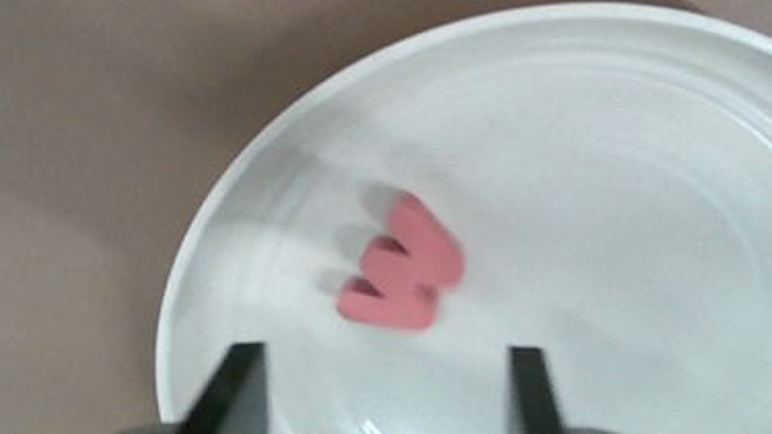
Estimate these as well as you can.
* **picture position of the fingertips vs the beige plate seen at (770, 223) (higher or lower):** lower
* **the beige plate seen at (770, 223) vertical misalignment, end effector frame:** up 24 mm
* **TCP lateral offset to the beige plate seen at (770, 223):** right 94 mm
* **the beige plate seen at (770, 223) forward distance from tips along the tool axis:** 40 mm
